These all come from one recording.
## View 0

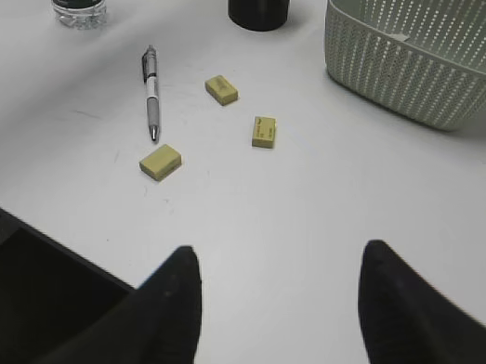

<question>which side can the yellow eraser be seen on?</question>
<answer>left</answer>
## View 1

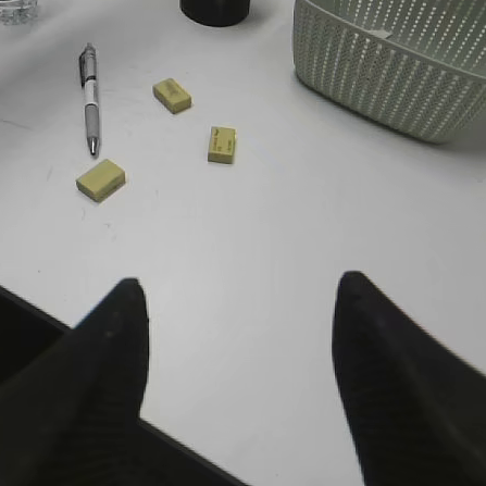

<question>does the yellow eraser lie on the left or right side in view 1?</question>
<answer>left</answer>
